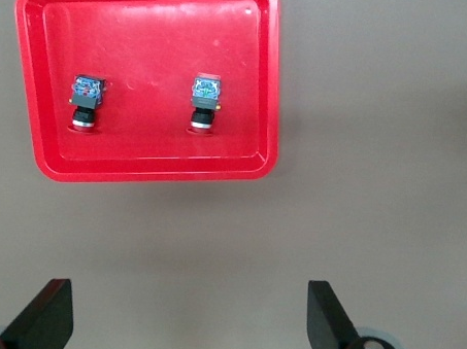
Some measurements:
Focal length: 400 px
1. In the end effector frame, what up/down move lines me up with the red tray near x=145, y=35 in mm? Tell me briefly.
Nudge it 166 millimeters up.
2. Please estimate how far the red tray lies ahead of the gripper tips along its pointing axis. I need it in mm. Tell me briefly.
383 millimeters or so.
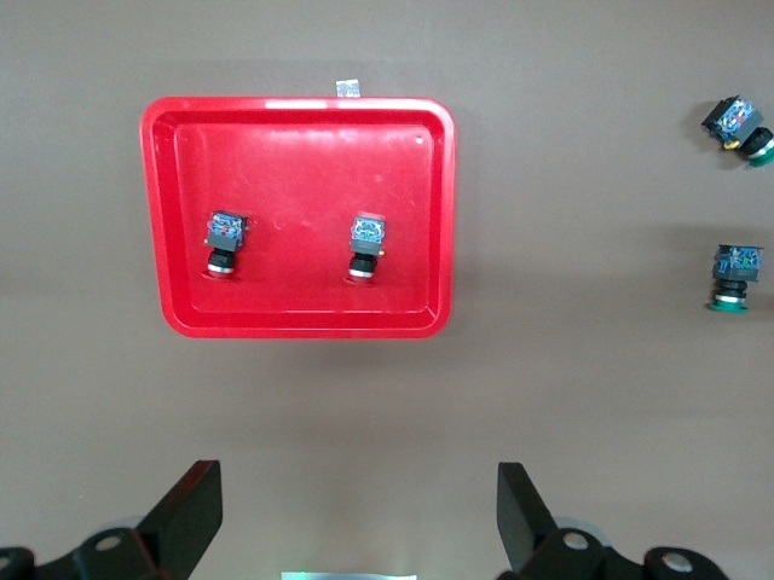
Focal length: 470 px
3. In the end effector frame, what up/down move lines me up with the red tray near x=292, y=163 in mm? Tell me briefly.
Nudge it 178 millimeters up.
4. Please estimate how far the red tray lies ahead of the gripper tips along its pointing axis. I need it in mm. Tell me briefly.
377 millimeters or so.
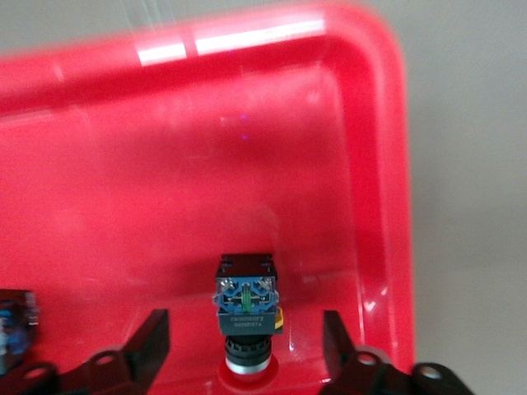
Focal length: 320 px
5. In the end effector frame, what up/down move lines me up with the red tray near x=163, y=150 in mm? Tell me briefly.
Nudge it 89 millimeters up.
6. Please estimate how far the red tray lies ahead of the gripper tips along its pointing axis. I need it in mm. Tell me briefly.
25 millimeters or so.
